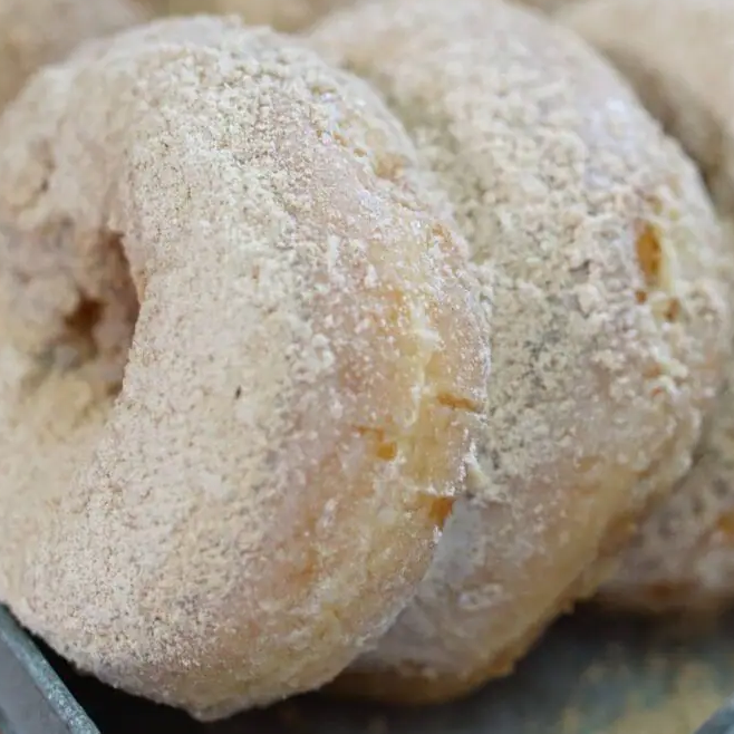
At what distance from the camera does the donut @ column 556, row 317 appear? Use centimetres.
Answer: Roughly 28.2 centimetres.
